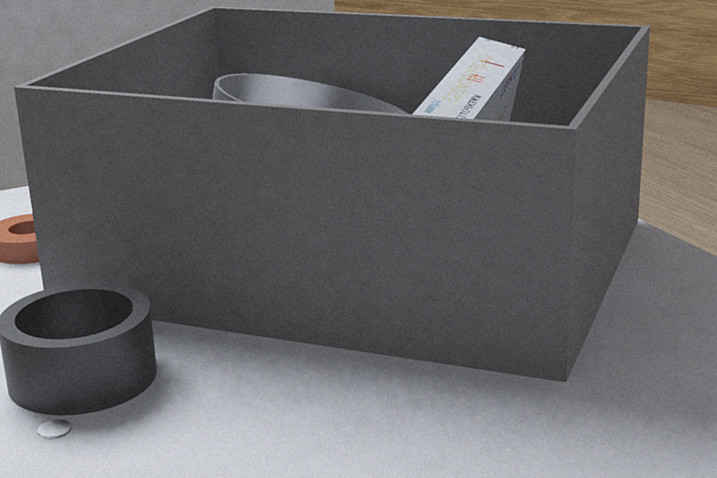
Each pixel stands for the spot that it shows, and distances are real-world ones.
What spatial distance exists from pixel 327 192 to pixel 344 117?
5.4 cm

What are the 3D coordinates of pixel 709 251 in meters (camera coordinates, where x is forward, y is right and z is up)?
(2.829, 0.843, -0.030)

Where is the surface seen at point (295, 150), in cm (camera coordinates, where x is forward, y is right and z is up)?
(77.2, -4.1, 5.8)

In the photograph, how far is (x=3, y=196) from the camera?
113.2cm

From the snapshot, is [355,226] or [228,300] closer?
[355,226]

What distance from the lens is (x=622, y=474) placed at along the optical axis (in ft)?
2.173

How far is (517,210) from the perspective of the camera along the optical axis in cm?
73.0

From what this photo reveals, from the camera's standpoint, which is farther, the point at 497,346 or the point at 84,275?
the point at 84,275

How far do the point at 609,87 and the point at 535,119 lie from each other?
0.220m

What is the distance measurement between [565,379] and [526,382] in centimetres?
2.5

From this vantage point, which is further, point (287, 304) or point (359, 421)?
point (287, 304)

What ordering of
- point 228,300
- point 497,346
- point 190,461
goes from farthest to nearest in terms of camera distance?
point 228,300
point 497,346
point 190,461

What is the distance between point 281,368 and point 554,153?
234 mm

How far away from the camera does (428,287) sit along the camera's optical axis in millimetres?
773

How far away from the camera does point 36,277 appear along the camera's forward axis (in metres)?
0.948

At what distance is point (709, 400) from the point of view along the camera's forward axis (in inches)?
28.93

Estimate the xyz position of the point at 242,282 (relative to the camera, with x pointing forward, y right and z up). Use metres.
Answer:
(0.826, -0.081, -0.031)

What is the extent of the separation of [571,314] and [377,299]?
0.424ft

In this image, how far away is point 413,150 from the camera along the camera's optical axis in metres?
0.741

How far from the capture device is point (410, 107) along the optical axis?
3.453ft

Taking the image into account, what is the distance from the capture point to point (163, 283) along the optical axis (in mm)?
851

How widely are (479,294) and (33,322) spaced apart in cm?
29.9

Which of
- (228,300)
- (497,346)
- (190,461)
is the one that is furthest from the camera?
(228,300)
